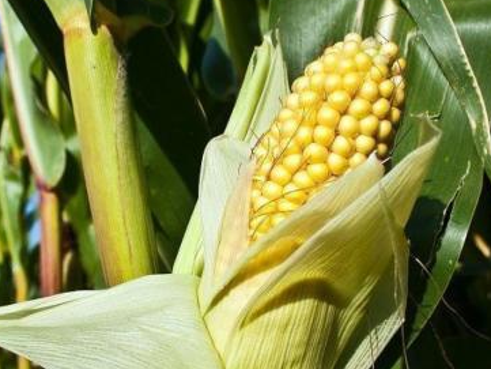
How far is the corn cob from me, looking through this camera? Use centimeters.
Its depth is about 38 centimetres.
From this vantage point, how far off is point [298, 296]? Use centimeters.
It's roughly 37 centimetres from the lens.
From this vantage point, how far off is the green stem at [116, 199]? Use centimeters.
The green stem at [116, 199] sits about 42 centimetres away.
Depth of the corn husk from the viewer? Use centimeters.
I'd say 37 centimetres.
